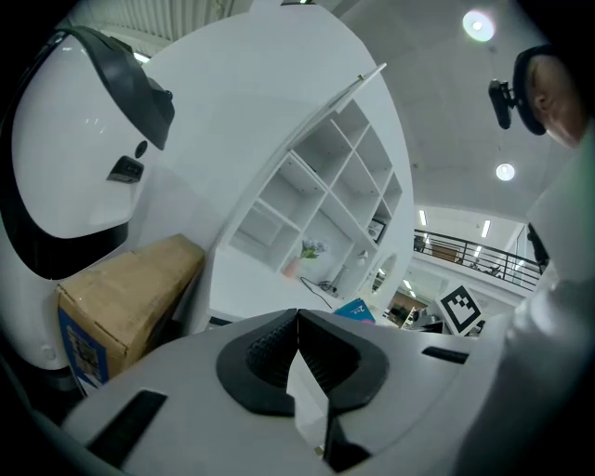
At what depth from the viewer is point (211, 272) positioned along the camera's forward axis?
1.029 feet

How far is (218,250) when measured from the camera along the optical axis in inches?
18.58

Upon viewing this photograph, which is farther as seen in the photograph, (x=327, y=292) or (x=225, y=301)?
(x=327, y=292)

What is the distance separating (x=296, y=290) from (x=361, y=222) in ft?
2.110

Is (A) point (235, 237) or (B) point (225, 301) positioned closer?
(B) point (225, 301)

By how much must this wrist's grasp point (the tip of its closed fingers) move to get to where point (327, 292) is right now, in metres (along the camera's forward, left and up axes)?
(0.883, -0.220, -0.342)

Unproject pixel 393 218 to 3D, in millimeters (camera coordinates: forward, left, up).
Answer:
(1056, -826, 182)

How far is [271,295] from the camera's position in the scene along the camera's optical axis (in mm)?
399

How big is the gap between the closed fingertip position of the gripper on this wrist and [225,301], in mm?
199

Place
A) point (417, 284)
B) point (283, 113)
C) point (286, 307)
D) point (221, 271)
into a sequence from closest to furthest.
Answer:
point (221, 271)
point (286, 307)
point (283, 113)
point (417, 284)

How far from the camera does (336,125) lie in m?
0.610

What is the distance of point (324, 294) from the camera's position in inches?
36.12

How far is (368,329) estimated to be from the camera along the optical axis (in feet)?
0.228

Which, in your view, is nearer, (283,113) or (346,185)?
(283,113)

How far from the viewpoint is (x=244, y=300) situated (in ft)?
0.927

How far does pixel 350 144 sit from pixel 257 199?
0.620 metres

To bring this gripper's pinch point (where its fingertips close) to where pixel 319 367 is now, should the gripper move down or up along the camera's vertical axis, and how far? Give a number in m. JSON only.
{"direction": "down", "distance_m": 0.037}

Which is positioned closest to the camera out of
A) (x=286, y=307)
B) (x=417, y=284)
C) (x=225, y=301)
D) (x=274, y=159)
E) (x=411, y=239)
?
(x=225, y=301)

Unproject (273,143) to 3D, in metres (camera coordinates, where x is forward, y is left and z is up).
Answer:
(0.719, 0.134, 0.557)

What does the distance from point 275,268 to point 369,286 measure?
136.7 cm

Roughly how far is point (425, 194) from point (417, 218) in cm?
108.2

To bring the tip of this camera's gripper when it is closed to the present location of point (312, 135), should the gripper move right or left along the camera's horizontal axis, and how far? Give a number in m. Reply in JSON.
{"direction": "right", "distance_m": 0.091}

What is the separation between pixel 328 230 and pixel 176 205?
0.978 metres

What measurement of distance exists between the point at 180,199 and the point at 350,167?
1014 millimetres

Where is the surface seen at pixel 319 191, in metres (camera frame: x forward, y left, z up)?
(0.709, -0.117, 0.248)

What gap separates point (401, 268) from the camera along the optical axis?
6.649 feet

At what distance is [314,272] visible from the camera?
1071 millimetres
